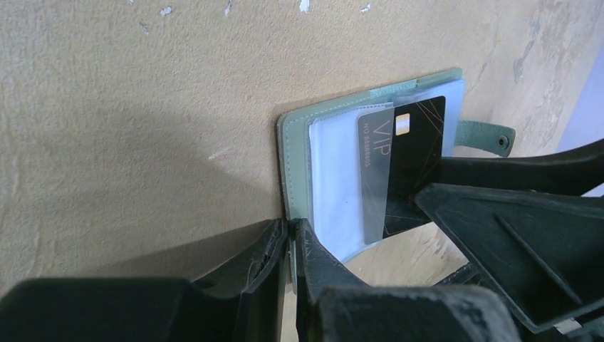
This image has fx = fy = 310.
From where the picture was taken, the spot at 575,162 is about 16.9 centimetres away.
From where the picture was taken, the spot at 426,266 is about 31.4 centimetres away.
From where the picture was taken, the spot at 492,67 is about 25.1 centimetres away.
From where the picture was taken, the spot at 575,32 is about 37.0 centimetres away.
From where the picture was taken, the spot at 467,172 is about 18.6 centimetres away.
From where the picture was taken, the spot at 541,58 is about 32.5 centimetres away.
